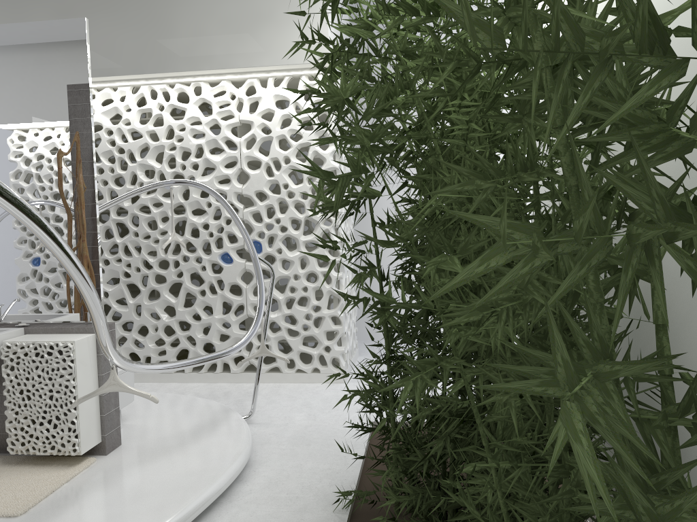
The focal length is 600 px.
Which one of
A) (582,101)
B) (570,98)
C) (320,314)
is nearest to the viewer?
(582,101)

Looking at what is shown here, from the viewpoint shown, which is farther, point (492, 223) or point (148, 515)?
point (148, 515)

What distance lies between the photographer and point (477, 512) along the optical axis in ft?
4.95

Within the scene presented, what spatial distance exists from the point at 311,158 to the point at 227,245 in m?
1.24

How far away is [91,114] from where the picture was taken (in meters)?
3.94

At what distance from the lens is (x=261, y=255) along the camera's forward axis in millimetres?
6162

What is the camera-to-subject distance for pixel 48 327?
3.94 m

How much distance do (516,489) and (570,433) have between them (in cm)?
81

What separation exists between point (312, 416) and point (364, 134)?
4.08 meters

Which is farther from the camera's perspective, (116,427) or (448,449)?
(116,427)

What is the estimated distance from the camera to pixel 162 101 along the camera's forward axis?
20.3 ft

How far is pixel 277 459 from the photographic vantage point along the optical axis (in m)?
4.19

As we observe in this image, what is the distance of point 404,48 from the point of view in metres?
2.12

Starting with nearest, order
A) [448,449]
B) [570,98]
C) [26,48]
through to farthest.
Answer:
[570,98] → [448,449] → [26,48]

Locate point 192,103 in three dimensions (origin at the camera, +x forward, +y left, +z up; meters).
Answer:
(6.15, 1.59, 1.61)

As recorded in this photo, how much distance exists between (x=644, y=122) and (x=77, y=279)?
6.65 feet

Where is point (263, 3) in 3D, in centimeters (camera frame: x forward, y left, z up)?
(560, 79, 239)

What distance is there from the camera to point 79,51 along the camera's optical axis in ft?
12.9

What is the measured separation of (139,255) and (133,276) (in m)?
0.22

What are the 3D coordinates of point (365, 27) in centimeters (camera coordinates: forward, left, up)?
(259, -7, 100)

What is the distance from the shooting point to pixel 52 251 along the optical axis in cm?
206

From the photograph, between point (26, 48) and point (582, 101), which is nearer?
point (582, 101)

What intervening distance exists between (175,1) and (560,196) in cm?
556
